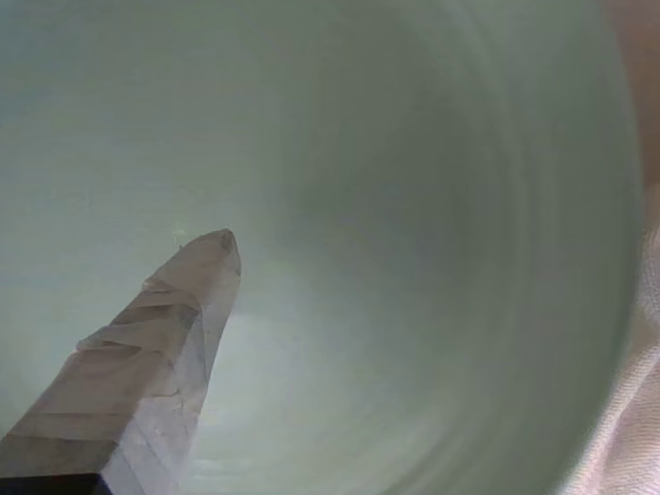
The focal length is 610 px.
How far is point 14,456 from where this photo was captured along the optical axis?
0.289 ft

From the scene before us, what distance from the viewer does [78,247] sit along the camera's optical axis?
0.551ft

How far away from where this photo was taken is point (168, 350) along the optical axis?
0.355 ft

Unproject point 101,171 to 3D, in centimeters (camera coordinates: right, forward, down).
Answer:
(-5.7, 16.6, -1.9)

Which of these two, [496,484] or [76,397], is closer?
[76,397]

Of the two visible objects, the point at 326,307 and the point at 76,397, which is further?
the point at 326,307

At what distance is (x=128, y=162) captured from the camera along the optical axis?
0.164 metres

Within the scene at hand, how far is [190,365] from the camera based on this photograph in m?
0.113

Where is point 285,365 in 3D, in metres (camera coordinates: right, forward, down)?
(-0.011, 0.156, 0.030)

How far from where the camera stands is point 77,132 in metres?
0.166

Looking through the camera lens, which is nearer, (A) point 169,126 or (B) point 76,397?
(B) point 76,397

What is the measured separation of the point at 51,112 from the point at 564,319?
0.448 feet

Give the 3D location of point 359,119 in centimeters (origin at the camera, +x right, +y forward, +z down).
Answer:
(0.8, 14.8, -3.0)

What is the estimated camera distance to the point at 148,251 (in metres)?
0.165

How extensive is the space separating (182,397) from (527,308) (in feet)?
0.267

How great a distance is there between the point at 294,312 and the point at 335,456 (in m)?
0.038

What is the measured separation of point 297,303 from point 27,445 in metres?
0.075

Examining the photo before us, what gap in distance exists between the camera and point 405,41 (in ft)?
0.462

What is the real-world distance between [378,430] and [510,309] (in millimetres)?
44

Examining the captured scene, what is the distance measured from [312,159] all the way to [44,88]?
0.069 m

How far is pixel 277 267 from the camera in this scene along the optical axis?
15.6cm
